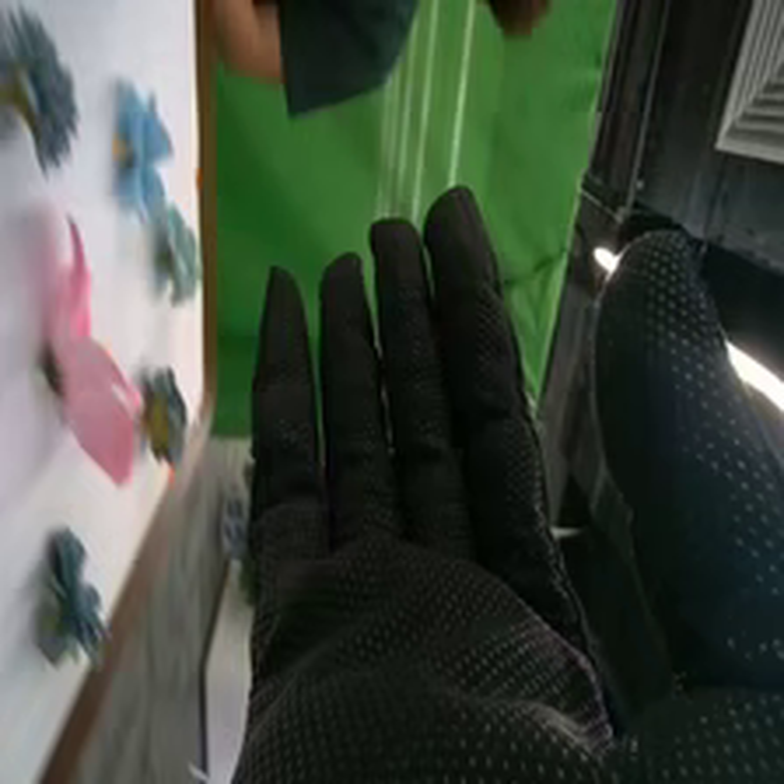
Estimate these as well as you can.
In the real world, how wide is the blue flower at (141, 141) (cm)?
3.1
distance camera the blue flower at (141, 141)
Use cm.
24.7
